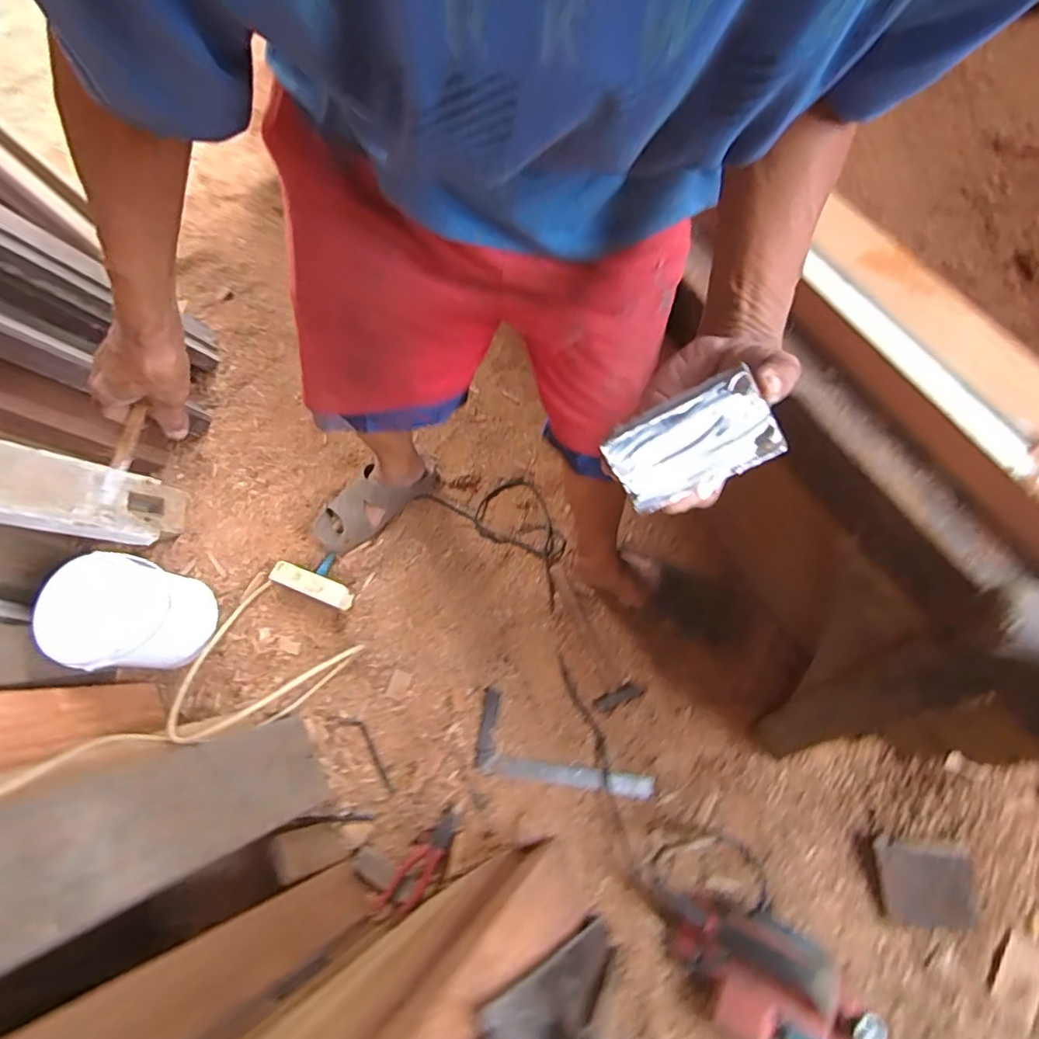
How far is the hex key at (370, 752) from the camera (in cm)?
96.0
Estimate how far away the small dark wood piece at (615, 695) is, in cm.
99.7
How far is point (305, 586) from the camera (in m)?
1.03
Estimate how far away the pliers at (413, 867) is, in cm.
87.9
